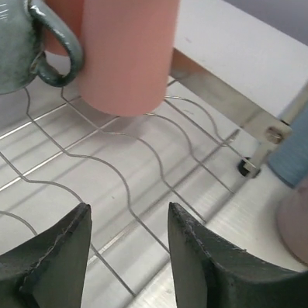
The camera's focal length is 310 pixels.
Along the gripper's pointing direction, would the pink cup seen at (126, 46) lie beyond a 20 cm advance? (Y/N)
N

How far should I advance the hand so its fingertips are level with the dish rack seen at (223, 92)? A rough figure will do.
15 cm

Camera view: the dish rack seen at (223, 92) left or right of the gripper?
Right

